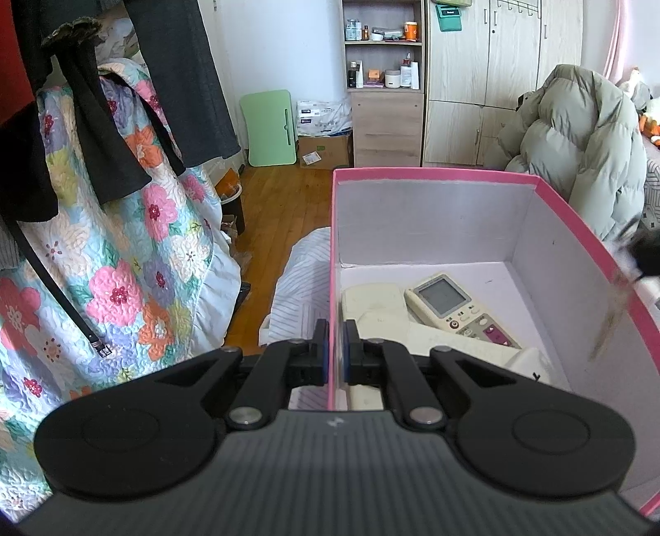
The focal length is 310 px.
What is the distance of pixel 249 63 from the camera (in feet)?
5.920

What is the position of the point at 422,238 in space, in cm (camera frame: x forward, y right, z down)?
(29.8, 8.9, -1.8)

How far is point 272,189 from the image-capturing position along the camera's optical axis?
1.980 meters

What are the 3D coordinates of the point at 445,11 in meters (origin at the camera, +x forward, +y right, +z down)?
(1.221, 0.630, -1.363)

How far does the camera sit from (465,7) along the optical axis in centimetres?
117.8

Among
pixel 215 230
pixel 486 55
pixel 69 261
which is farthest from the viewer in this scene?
pixel 486 55

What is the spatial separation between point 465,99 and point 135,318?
1956mm

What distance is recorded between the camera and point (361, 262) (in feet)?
1.049

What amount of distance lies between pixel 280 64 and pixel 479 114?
53.56 inches

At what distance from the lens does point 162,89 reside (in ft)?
2.065

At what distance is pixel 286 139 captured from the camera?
215.4 centimetres

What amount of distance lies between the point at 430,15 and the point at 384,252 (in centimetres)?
173.4

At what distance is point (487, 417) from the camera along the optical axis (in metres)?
0.054

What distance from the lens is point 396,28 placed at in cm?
154.6

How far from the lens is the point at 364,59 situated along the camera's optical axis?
1.698 m

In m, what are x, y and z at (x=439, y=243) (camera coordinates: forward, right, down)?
(0.302, 0.109, -0.012)

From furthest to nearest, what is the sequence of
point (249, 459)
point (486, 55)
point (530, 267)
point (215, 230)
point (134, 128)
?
point (486, 55), point (215, 230), point (134, 128), point (530, 267), point (249, 459)

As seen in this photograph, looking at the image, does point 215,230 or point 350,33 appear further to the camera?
point 350,33

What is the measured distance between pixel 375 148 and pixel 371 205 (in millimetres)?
1765

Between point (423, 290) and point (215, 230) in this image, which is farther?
point (215, 230)

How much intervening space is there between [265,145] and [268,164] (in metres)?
0.158

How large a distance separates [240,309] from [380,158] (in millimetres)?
1326

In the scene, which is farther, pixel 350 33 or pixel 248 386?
pixel 350 33
